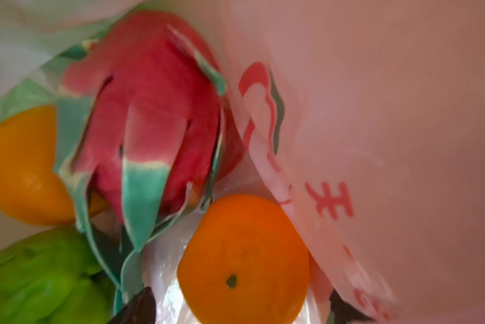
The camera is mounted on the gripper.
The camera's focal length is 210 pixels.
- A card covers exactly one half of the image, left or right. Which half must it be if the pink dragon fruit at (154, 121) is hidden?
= left
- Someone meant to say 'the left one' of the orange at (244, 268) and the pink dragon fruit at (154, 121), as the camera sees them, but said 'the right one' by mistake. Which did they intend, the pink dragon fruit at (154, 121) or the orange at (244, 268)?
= the pink dragon fruit
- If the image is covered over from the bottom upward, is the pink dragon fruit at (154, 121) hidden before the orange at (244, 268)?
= no
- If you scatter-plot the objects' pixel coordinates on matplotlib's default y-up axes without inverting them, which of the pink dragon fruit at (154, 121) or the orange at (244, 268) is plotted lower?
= the pink dragon fruit
